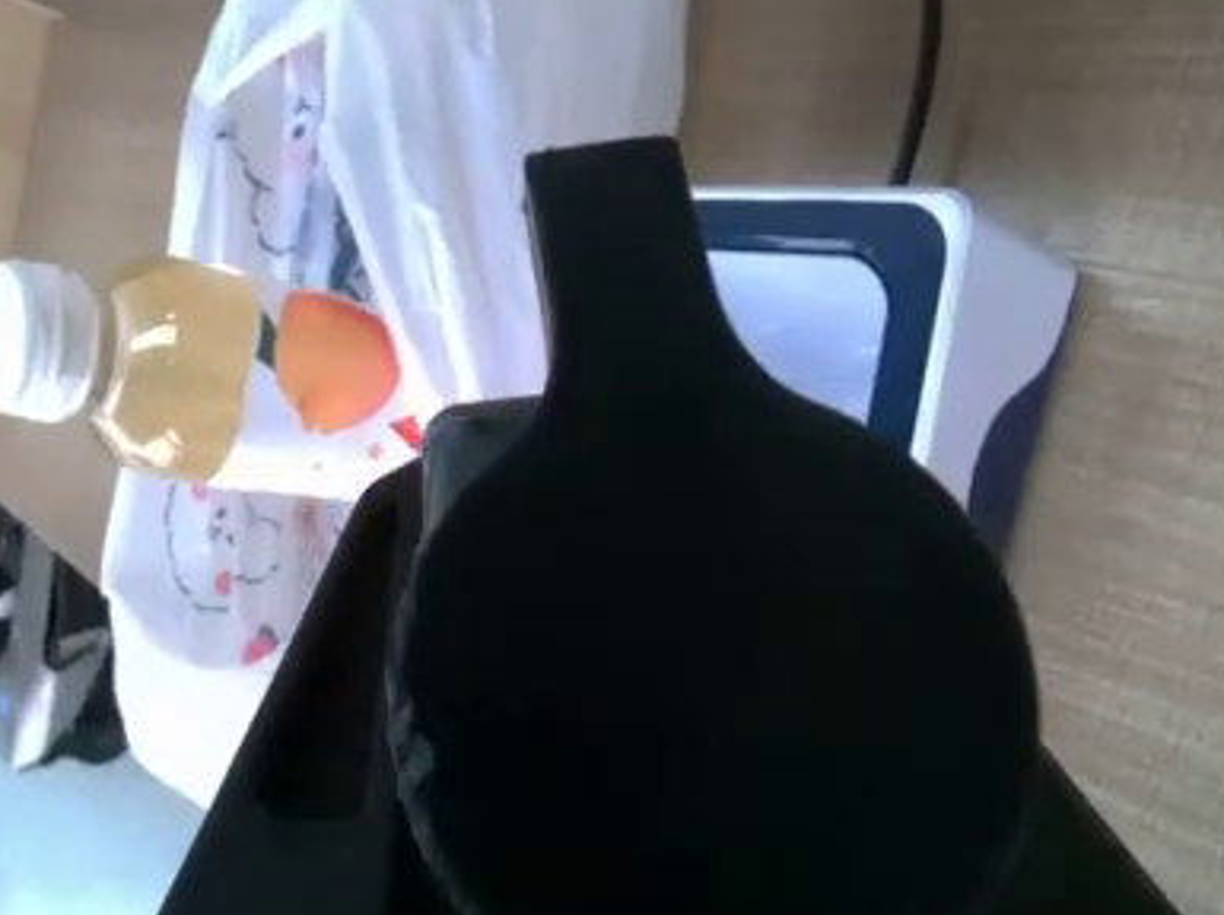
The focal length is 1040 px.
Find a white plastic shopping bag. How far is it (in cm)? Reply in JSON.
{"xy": [383, 96], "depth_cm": 27.9}
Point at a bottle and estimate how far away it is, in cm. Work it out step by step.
Location: (227, 395)
Endpoints: (165, 475), (211, 267)
Apparent size = √((211 - 165)² + (475 - 267)²) = 213 px
True size ≈ 5.7 cm
Distance = focal length · true size / apparent size = 1040 · 5.7 / 213 = 27.8 cm
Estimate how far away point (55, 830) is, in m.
2.091
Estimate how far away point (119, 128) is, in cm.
61.4
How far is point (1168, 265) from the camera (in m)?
0.237
